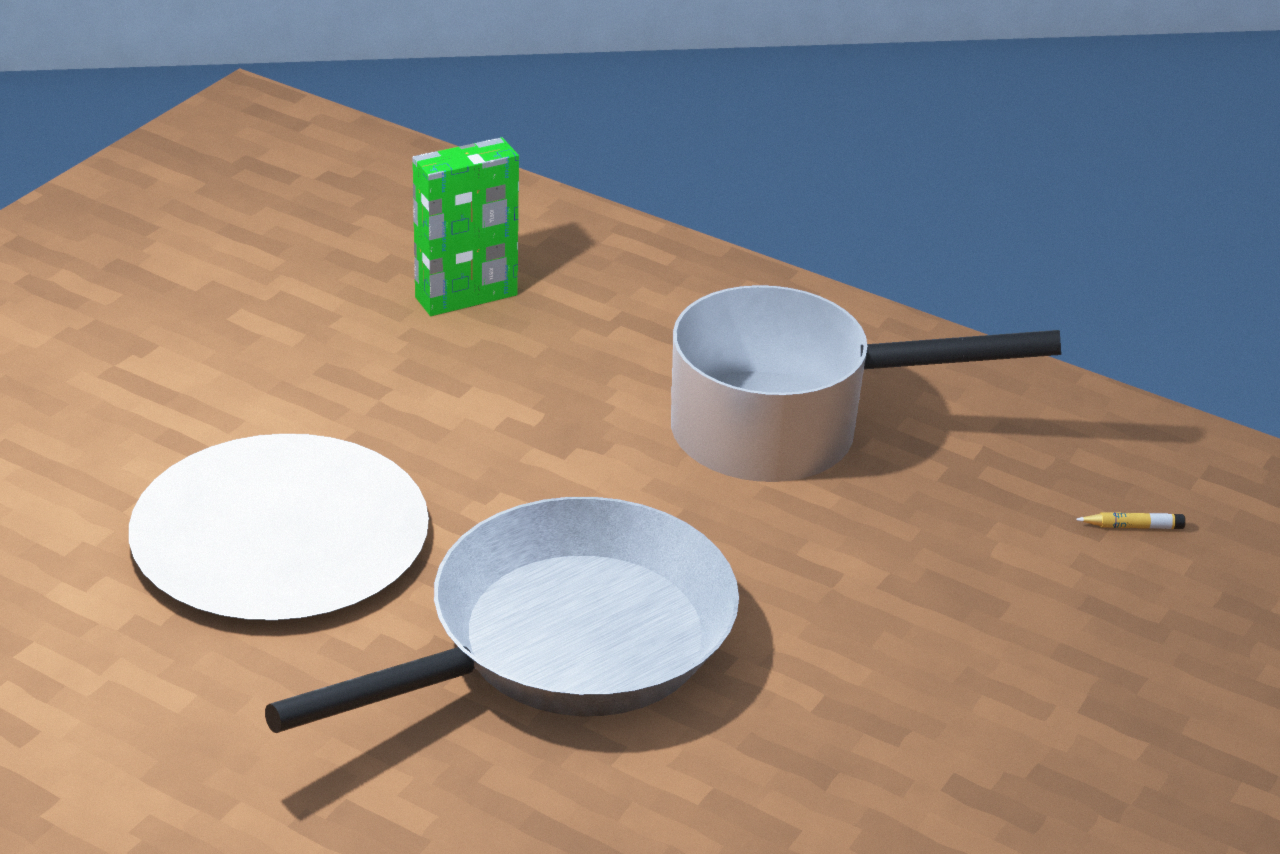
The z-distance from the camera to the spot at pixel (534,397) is seven feet.
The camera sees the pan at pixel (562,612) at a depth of six feet.
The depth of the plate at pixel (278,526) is seven feet.
